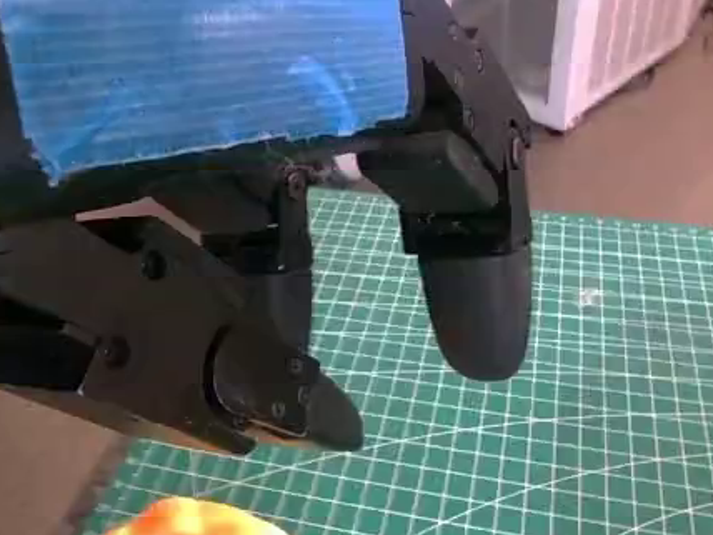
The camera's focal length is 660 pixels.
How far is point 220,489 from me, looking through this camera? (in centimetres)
Close to 25 centimetres.
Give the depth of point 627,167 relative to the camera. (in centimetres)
Somewhere near 141 centimetres.
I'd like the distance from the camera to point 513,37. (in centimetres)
Estimated at 150 centimetres.
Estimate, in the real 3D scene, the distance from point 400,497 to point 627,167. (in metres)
About 1.34 metres, straight-line.
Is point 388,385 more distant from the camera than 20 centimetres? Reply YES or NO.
YES
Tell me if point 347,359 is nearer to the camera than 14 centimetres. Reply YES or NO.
NO
